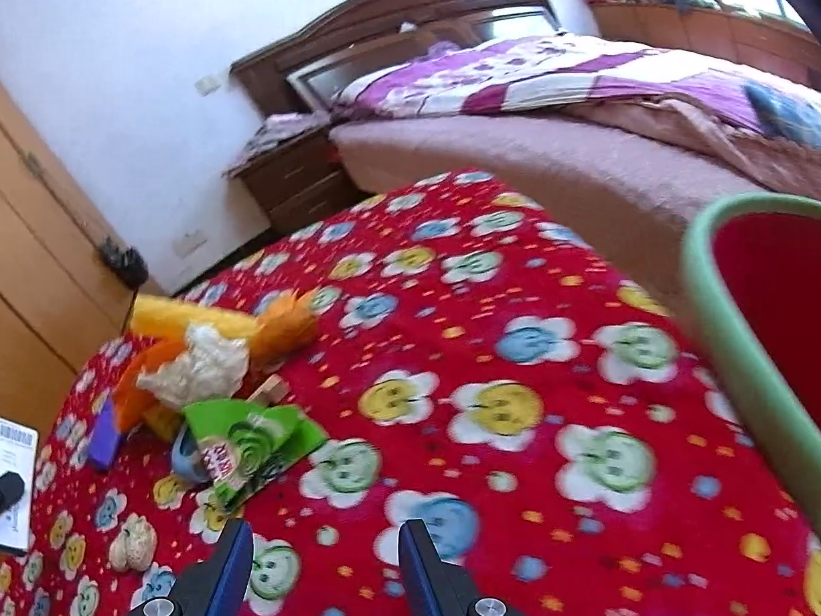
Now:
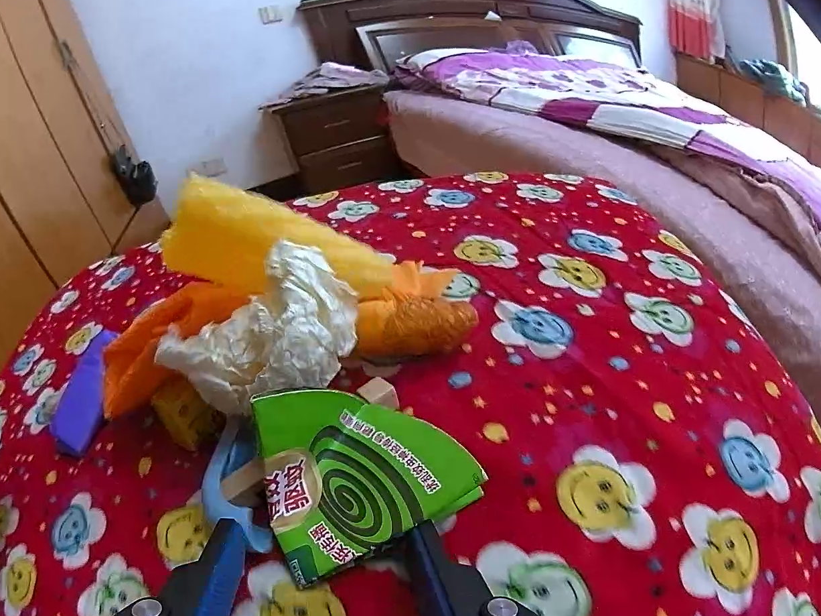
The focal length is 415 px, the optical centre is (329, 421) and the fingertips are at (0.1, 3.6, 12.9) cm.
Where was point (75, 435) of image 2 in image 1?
[104, 456]
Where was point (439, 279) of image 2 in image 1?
[307, 298]
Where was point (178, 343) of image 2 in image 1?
[146, 376]
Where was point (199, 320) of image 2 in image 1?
[155, 362]
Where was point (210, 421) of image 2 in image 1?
[178, 421]
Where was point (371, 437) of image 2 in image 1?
[257, 422]
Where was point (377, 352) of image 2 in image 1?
[267, 358]
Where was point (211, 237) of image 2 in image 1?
[156, 327]
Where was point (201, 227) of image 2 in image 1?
[148, 324]
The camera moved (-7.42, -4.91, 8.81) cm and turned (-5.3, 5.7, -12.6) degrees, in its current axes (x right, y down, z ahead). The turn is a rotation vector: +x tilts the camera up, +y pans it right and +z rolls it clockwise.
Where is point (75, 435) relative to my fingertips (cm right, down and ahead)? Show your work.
In image 1: (104, 456)
Lens distortion: too large to triangulate
Estimated depth ~ 18.5 cm
Right of the camera ~ -13.1 cm
Down from the camera ~ 0.7 cm
From the fingertips = (right, down, depth) - fingertips = (-13.1, 0.7, 18.5) - (0.1, 3.6, 12.9) = (-13.2, -2.9, 5.6) cm
Between the fingers? no
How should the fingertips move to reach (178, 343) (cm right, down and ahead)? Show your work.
In image 1: (146, 376)
Lens distortion: too large to triangulate
Estimated depth ~ 13.2 cm
Right of the camera ~ -5.1 cm
Down from the camera ~ -2.6 cm
From the fingertips = (right, down, depth) - fingertips = (-5.1, -2.6, 13.2) - (0.1, 3.6, 12.9) = (-5.2, -6.2, 0.3) cm
Between the fingers? no
